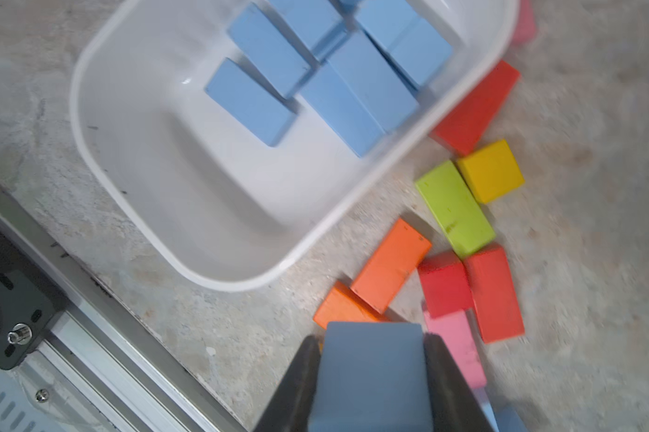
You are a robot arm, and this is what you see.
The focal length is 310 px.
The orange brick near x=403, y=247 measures 2.9 centimetres across.
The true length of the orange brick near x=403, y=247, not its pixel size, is 6.0 centimetres.
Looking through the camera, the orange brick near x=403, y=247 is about 22.1 centimetres away.
